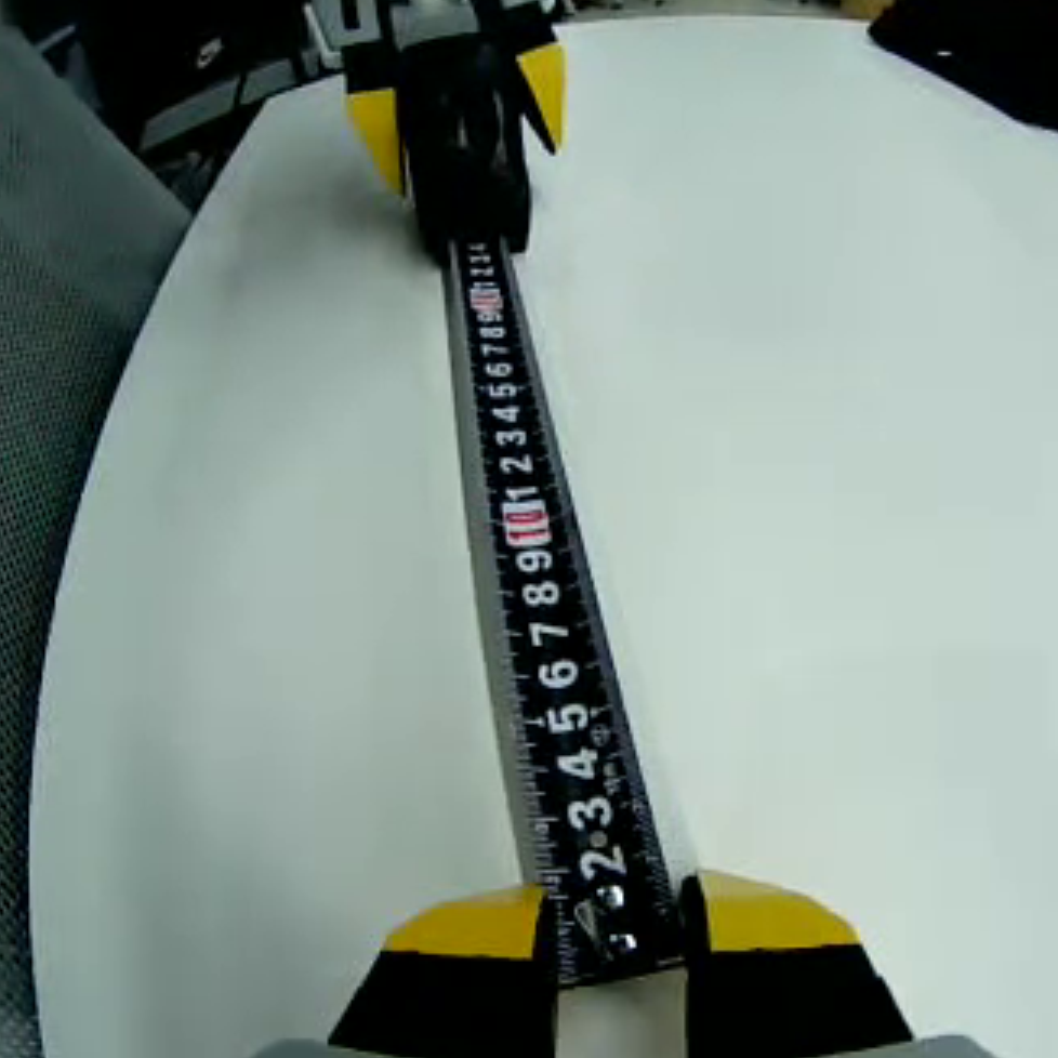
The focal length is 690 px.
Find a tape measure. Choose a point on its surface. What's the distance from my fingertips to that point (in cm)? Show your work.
Where the fingertips would meet: at (621, 877), depth ≈ 12.5 cm
Tape measure: at (579, 790), depth ≈ 12.9 cm
Ahead = object depth − fingertip depth = 12.9 − 12.5 = 0.4 cm
Right of the fingertips ≈ -0.8 cm
Down from the fingertips ≈ -1.8 cm
Total distance = √(ahead² + right² + down²) = √(0.4² + (-0.8)² + (-1.8)²) = 2.0 cm
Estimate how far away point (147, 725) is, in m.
0.148
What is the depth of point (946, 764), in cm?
13.3
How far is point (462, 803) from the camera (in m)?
0.137
